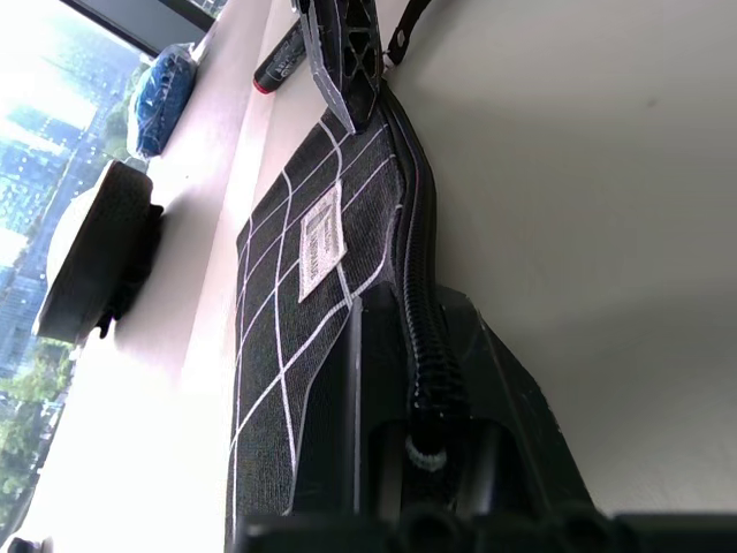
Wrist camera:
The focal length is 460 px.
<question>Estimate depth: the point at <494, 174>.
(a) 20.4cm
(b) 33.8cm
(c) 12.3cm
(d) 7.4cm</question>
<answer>c</answer>
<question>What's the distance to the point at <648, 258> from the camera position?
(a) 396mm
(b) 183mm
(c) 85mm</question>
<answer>c</answer>
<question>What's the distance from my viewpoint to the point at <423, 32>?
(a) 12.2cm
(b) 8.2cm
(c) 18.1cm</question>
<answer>c</answer>
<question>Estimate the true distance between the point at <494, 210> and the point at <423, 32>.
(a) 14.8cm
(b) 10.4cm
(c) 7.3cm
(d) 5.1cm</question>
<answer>b</answer>
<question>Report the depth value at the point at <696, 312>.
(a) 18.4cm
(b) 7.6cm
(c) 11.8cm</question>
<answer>b</answer>
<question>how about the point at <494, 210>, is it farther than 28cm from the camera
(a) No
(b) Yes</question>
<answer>a</answer>
